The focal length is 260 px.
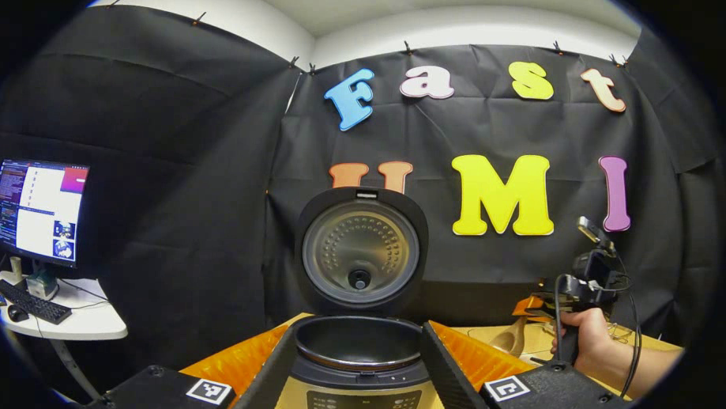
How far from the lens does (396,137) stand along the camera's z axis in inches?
35.70

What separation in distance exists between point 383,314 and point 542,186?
2.078 feet

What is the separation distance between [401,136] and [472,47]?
0.62m

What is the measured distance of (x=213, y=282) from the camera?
757 mm

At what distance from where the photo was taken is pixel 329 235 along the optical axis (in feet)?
1.27

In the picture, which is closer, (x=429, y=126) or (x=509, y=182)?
(x=509, y=182)

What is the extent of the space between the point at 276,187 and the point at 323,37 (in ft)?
6.31

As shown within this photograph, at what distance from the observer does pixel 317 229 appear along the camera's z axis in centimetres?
38.0

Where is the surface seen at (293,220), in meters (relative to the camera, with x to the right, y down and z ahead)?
(-0.267, 0.067, 0.934)

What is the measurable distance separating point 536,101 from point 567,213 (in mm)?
456

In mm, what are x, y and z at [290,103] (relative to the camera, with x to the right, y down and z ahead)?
(-369, -597, 1156)

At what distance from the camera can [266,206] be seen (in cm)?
100.6

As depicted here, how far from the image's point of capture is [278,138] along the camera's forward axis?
109.6 cm

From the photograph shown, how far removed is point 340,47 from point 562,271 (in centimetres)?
218.5

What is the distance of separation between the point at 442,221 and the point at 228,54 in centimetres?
115.9

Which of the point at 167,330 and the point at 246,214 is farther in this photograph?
the point at 246,214

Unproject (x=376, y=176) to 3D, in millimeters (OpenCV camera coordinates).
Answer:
(48, -114, 897)

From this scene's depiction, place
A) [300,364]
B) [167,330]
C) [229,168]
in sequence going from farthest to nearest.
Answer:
[229,168] > [167,330] > [300,364]

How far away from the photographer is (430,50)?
917mm

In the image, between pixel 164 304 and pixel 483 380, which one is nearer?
pixel 483 380

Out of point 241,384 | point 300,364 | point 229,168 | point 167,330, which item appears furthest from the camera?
point 229,168

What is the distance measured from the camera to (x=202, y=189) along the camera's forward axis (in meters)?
0.78

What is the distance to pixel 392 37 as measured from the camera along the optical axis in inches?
56.65
